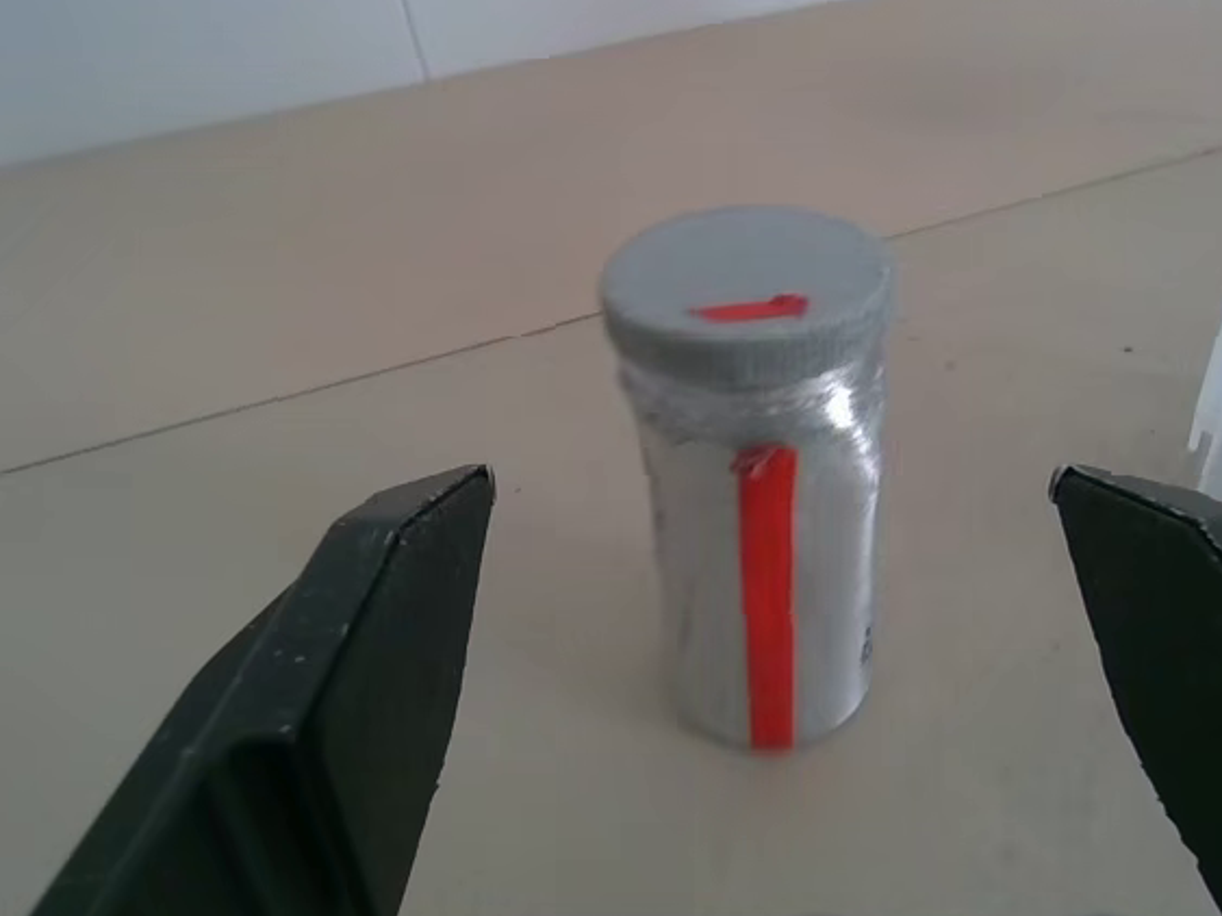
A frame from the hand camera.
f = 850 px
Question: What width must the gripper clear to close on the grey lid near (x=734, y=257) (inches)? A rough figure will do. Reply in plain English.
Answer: In reality, the grey lid near (x=734, y=257) is 2 in wide.

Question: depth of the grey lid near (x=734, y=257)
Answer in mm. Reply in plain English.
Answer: In camera coordinates, the grey lid near (x=734, y=257) has a depth of 154 mm.

